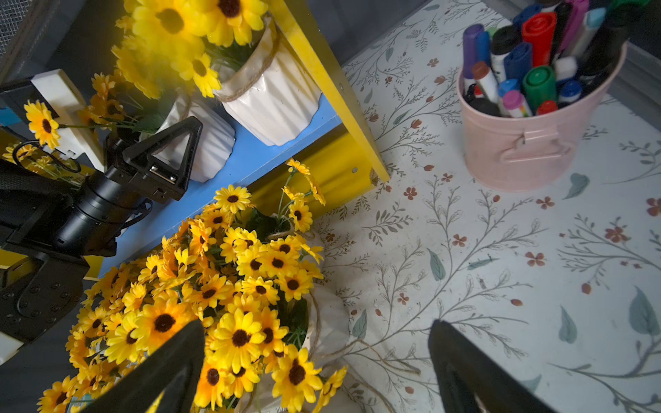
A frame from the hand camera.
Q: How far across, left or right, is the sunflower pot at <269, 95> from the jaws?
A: 48 millimeters left
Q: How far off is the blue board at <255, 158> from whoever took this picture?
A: 280 millimeters
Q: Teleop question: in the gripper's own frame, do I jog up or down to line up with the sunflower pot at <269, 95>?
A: up
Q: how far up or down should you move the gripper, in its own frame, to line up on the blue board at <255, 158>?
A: 7 millimeters up
